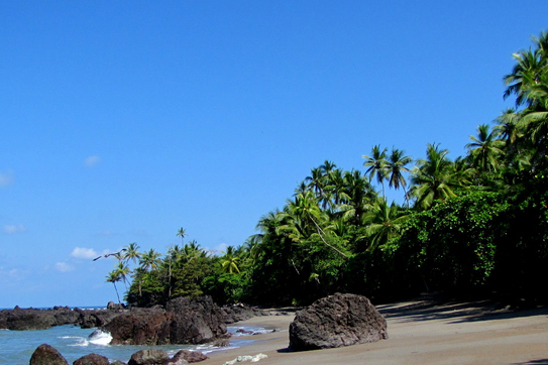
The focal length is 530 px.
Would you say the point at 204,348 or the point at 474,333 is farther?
the point at 204,348

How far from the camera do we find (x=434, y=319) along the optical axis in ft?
62.9

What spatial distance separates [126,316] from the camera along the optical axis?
25203 millimetres

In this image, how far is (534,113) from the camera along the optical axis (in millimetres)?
20932

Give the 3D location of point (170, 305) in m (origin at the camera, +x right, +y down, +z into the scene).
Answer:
(-7.16, 8.43, 36.22)

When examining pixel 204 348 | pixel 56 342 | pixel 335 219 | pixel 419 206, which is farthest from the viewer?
pixel 335 219

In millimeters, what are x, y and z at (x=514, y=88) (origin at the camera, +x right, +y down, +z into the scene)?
(15535, -6117, 35070)

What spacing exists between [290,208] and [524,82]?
2295cm

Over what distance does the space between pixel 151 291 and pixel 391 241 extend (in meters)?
40.7

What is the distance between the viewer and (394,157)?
53881 mm

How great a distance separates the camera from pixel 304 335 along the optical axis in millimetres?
13304

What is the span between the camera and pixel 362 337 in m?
13.2

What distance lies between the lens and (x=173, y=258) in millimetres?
76482

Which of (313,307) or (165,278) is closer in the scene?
(313,307)

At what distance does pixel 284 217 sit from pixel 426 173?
46.4 feet

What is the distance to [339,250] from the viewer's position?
135 feet

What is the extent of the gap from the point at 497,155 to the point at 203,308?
24.6m

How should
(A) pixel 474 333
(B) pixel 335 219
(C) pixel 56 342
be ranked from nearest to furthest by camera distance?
1. (A) pixel 474 333
2. (C) pixel 56 342
3. (B) pixel 335 219

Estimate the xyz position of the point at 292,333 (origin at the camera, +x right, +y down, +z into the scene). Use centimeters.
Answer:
(46, 389, 1377)

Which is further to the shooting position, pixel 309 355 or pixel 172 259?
pixel 172 259

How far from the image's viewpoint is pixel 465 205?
848 inches

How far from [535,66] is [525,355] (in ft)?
98.9

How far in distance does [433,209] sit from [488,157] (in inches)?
712
